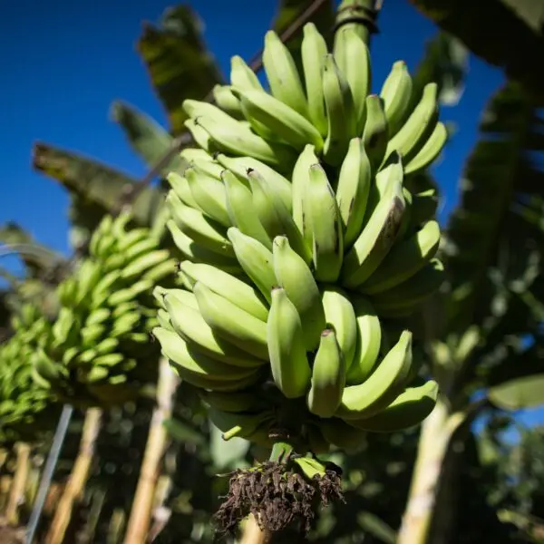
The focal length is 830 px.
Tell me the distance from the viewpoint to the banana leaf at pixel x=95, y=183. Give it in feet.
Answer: 11.9 feet or so.
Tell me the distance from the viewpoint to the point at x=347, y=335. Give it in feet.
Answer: 5.5 feet or so.
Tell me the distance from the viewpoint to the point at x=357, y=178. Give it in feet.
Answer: 5.8 feet or so.
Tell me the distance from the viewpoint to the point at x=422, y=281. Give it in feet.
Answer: 6.0 feet or so.
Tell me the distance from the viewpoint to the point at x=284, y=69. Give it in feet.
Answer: 6.3 feet or so.
